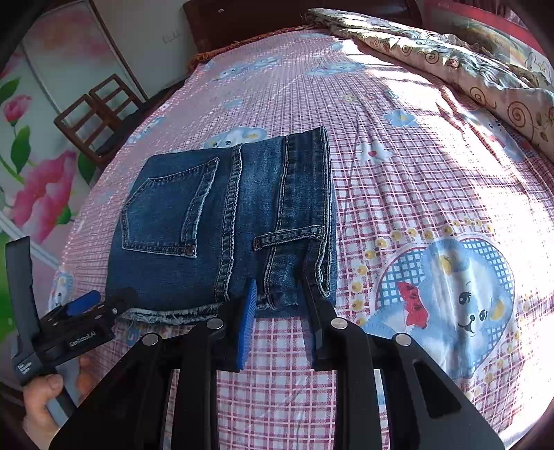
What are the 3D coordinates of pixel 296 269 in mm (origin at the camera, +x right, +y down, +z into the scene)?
(14, 27, 151)

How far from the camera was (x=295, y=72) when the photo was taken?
1.594ft

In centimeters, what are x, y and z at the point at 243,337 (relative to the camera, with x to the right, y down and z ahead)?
(-1.3, 4.0, 7.4)

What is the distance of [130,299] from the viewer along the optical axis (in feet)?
0.534

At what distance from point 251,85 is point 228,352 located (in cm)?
62.4

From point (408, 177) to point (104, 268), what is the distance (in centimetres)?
45.7

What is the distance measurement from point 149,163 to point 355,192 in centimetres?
29.0

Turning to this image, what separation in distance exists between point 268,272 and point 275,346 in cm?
6.2

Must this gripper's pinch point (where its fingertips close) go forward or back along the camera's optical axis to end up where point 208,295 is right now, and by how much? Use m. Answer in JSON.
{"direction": "forward", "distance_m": 0.034}

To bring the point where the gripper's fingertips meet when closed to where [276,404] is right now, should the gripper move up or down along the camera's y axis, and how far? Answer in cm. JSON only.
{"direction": "down", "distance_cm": 9.7}

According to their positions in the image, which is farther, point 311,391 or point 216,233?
point 216,233

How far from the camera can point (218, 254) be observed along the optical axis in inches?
7.13

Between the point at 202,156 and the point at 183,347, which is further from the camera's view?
the point at 202,156

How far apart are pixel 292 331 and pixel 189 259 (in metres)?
0.111

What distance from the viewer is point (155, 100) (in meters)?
1.093

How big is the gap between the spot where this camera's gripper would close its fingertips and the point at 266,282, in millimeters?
24

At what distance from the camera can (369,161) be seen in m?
0.233

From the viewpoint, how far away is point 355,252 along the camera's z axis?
0.586 ft

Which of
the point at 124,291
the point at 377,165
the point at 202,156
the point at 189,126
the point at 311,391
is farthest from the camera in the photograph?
the point at 189,126

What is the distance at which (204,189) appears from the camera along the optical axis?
0.730 ft

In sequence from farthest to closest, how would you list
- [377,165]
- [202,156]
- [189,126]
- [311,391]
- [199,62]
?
[199,62] > [189,126] > [202,156] > [377,165] > [311,391]

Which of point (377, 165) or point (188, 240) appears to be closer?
point (188, 240)

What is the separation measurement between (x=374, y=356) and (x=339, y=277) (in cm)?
11.1

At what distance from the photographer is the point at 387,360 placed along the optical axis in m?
0.061

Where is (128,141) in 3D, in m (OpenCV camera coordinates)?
(-0.553, -0.337, 0.601)

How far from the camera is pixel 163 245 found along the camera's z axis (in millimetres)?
200

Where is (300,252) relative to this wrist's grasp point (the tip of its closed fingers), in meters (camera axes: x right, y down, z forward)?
(0.016, -0.021, 0.028)
